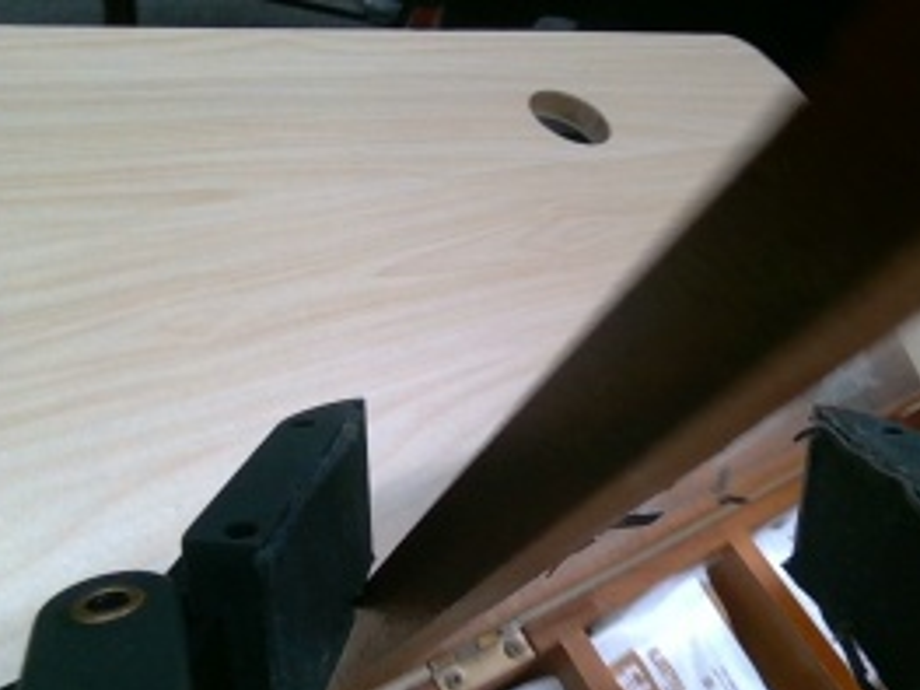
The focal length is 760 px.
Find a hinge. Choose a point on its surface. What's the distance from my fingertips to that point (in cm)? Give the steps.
Where the fingertips would meet: pixel (589, 470), depth ≈ 11.4 cm
Hinge: pixel (501, 653), depth ≈ 17.2 cm
Forward = object depth − fingertip depth = 17.2 − 11.4 = 5.8 cm
Right of the fingertips ≈ -1.5 cm
Down from the fingertips ≈ 4.5 cm
Total distance = √(forward² + right² + down²) = √(5.8² + (-1.5)² + 4.5²) = 7.5 cm
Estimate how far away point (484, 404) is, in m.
0.280
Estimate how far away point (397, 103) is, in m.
0.376
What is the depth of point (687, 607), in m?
0.211
